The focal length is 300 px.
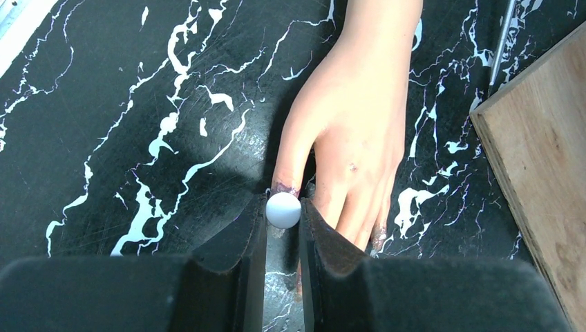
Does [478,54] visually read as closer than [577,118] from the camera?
Yes

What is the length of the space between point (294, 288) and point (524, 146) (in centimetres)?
21.9

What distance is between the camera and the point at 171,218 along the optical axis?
181 millimetres

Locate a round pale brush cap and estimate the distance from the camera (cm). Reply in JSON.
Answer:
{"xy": [283, 210], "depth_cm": 12.9}

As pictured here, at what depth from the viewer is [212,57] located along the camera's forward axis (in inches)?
7.03

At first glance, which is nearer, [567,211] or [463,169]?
[463,169]

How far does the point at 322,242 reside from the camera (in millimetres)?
89

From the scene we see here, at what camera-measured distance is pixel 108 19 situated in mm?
161

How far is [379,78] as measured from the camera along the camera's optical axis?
169 mm

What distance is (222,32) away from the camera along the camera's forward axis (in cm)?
17.9

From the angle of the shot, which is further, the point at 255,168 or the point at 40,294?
the point at 255,168

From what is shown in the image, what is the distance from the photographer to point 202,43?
6.93 inches

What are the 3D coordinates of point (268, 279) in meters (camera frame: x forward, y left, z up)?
(0.204, 0.013, -0.075)

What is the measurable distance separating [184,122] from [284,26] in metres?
0.09

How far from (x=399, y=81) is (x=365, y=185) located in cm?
6.5

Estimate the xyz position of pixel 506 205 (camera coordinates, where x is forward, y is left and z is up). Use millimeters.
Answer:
(261, -194, -32)

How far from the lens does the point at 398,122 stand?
0.604 ft

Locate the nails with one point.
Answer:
(283, 188)

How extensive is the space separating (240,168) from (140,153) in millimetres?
59
